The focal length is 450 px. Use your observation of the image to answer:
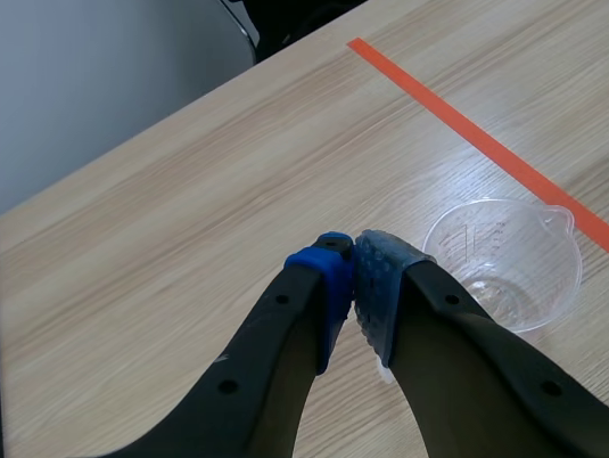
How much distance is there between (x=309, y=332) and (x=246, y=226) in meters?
0.390

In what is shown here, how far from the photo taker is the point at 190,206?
1.631ft

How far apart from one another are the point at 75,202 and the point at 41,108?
0.281 meters

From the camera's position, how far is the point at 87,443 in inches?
14.77

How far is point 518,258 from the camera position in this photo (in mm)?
332

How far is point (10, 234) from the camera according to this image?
0.558m

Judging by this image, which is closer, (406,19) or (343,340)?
(343,340)

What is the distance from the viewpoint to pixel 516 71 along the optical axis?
18.66 inches

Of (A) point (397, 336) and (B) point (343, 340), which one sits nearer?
(A) point (397, 336)

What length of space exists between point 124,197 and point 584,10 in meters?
0.576

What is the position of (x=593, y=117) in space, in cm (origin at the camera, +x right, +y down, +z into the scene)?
(27.5, -10.6, 41.3)

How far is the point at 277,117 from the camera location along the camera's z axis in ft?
1.772

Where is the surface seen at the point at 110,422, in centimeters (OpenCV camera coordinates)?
(-16.4, 16.4, 38.0)

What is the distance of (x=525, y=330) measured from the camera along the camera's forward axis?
1.032 feet

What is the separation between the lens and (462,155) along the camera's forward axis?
0.432 metres

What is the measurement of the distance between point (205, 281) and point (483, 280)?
0.827 feet

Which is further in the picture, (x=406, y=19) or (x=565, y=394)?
(x=406, y=19)

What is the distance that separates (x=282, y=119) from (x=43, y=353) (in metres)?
0.354

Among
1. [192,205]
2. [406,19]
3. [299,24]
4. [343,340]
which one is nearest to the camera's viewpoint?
[343,340]

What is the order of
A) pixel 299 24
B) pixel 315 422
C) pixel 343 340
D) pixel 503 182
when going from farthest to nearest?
pixel 299 24, pixel 503 182, pixel 343 340, pixel 315 422

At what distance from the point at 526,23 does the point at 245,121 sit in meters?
0.352

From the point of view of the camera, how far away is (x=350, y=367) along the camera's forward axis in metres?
0.348

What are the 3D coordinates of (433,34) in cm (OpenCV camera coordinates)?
(15.9, -24.0, 54.6)
